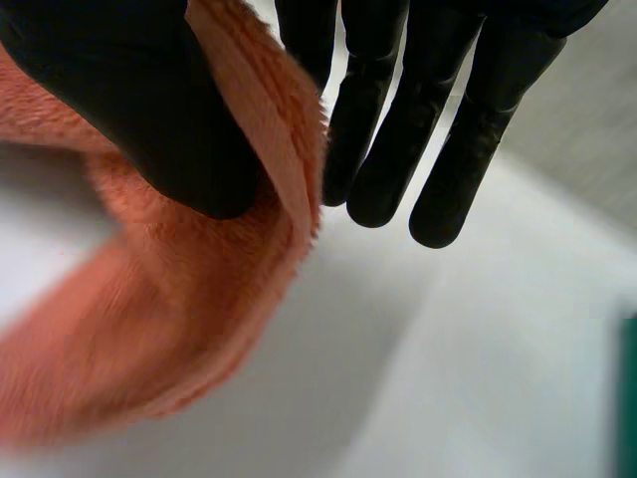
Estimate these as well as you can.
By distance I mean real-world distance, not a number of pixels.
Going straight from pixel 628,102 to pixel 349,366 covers 19 inches.
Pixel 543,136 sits 20 inches from the camera.
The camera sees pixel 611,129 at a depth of 18 inches.
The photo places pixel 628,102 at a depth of 18 inches.
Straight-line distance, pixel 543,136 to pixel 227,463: 21 inches.
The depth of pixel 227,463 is 5 inches.
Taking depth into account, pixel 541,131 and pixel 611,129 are 3 inches apart.
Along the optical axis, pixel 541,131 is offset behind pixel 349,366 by 13 inches.
